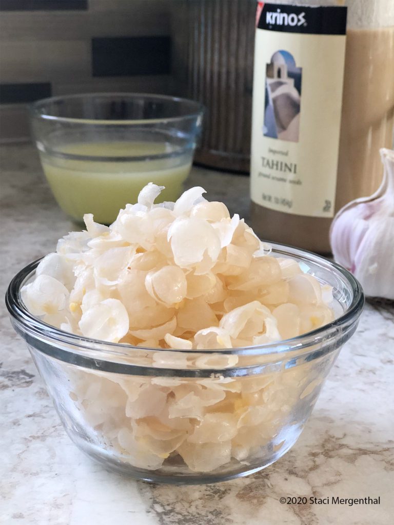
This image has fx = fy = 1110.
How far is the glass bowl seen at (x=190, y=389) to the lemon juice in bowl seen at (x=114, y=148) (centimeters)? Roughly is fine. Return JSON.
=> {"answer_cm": 28}
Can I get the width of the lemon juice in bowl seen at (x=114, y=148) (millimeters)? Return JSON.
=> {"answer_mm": 83}
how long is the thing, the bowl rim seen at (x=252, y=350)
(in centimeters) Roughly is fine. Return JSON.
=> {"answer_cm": 11}
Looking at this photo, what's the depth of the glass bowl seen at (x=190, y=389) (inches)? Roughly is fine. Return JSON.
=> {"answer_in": 13}
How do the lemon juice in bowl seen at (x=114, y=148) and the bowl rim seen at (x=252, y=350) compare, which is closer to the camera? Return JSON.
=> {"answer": "bowl rim"}
